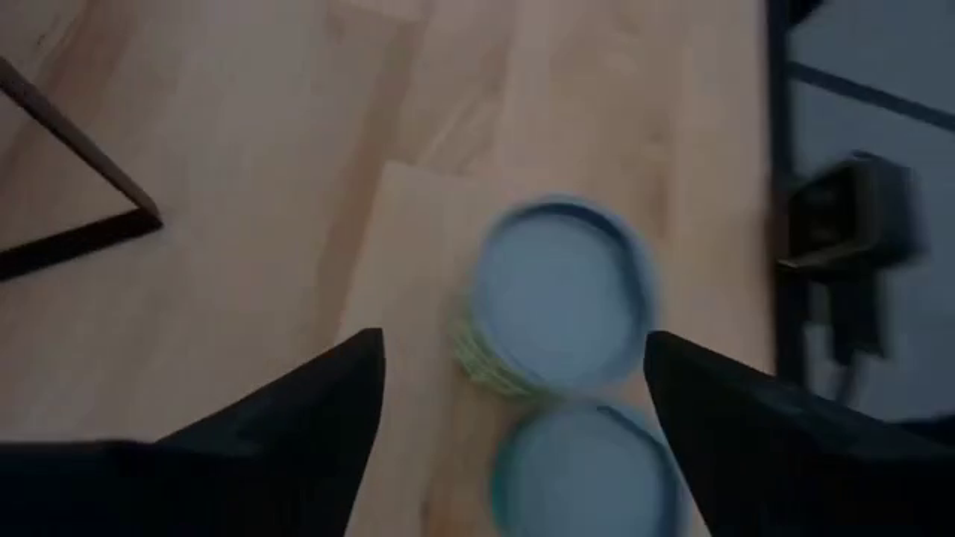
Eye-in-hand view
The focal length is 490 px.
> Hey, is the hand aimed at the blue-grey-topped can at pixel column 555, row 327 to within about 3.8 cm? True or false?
true
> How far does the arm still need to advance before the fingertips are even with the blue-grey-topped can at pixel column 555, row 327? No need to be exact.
4 cm
